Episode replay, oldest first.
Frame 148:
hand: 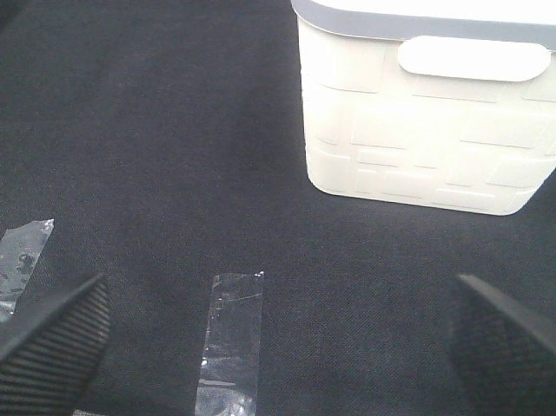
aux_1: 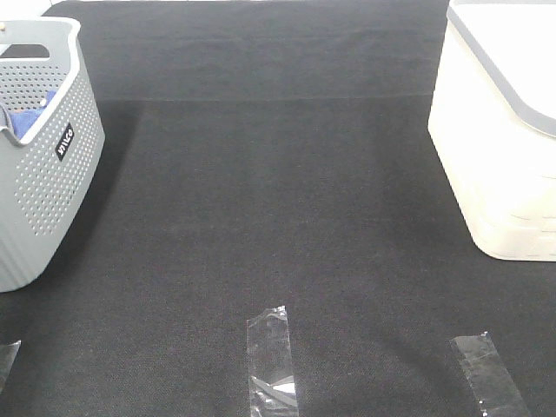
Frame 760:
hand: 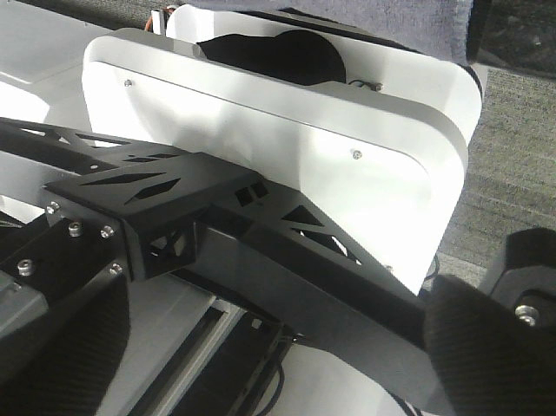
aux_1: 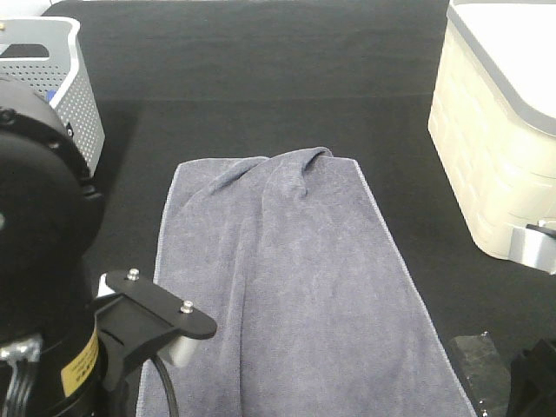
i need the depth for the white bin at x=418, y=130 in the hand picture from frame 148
0.332 m

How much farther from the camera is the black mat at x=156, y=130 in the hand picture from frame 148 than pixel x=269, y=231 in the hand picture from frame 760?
0.131 m

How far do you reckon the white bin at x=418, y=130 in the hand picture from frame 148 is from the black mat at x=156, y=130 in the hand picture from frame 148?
0.302 m

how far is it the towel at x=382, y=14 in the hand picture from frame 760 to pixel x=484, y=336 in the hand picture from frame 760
0.140 m

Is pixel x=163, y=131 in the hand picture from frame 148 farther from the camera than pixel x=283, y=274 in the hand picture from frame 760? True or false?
true

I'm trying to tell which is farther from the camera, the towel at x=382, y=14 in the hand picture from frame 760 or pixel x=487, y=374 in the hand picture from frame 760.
the towel at x=382, y=14 in the hand picture from frame 760

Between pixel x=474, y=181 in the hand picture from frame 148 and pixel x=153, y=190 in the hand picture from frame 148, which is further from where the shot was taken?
pixel x=153, y=190 in the hand picture from frame 148

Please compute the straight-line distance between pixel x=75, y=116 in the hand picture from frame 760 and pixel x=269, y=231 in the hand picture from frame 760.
0.592 m

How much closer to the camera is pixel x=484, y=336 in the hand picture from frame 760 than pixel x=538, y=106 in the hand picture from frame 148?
0.199 m

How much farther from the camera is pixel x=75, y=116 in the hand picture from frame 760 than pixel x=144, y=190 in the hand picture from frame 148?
0.356 m

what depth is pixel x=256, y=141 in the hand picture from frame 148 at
0.493 m

